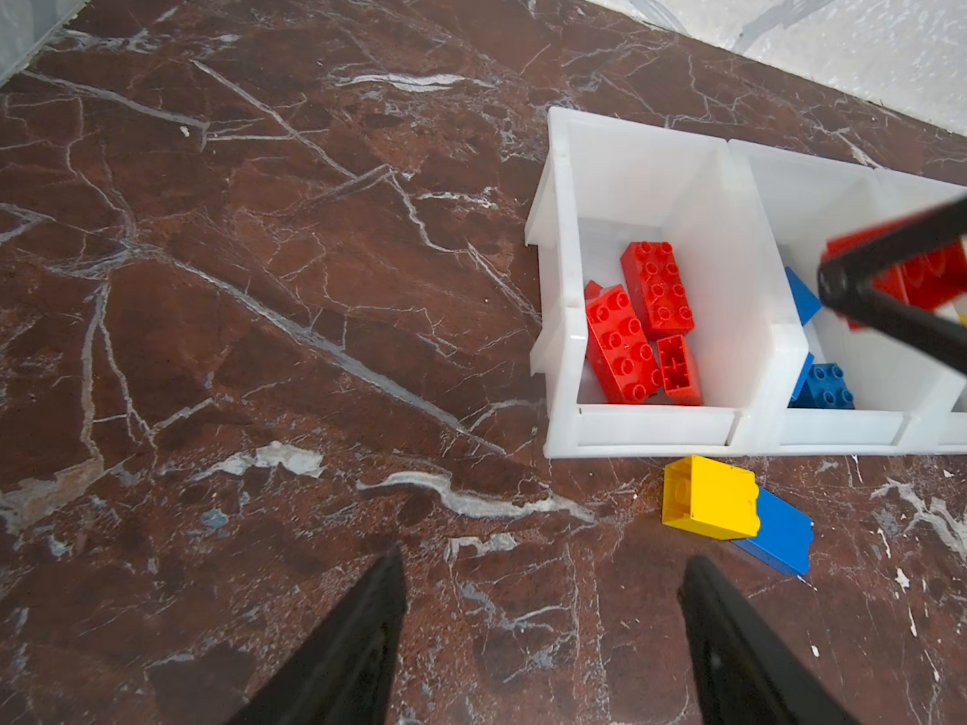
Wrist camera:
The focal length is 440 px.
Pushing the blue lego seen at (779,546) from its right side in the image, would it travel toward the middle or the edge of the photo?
the middle

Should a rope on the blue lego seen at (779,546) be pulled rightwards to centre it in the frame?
no

